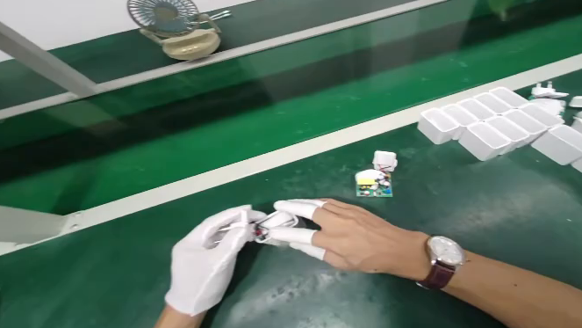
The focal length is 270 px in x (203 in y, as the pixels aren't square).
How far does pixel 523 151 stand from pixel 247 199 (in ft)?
1.48

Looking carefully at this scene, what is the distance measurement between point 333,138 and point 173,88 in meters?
0.48

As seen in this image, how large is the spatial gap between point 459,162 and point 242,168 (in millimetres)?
360

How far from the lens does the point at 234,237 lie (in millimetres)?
343

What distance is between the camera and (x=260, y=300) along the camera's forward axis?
40.4cm

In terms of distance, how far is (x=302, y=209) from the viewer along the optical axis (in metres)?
0.36

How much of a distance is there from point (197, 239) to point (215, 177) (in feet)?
0.54

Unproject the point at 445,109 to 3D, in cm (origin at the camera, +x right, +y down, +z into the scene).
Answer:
(25.1, -11.4, 40.8)

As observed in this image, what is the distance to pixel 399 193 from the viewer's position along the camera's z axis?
41.7 centimetres

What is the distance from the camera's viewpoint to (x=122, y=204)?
532mm

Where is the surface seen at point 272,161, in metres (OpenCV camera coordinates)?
(-0.031, -0.007, 0.494)

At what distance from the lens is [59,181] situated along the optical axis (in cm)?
63.1

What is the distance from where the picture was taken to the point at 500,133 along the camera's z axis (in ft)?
1.21

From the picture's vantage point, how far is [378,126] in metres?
0.47

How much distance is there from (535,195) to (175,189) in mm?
560

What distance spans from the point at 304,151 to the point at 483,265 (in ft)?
1.00

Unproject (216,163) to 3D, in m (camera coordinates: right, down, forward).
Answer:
(-0.133, -0.006, 0.534)

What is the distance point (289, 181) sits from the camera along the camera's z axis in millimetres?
472
